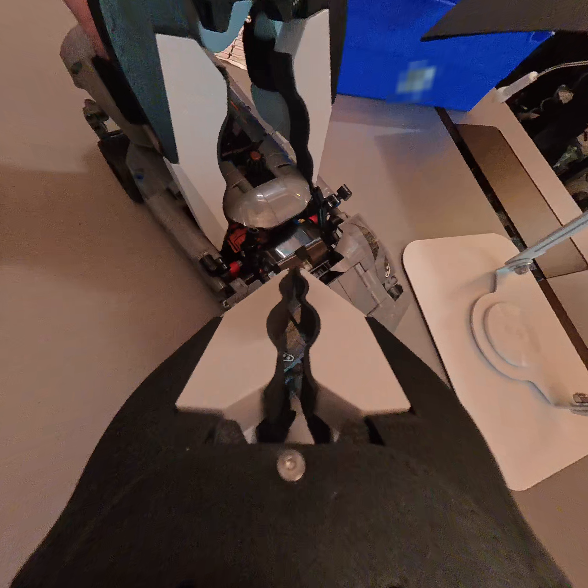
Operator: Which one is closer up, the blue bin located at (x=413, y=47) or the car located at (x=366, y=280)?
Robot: the car
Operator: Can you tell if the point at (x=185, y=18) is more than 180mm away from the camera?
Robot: no
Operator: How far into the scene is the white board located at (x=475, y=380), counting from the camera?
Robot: 220mm
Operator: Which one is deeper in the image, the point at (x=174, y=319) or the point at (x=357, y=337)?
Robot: the point at (x=174, y=319)
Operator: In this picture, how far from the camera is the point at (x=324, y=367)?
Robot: 75mm
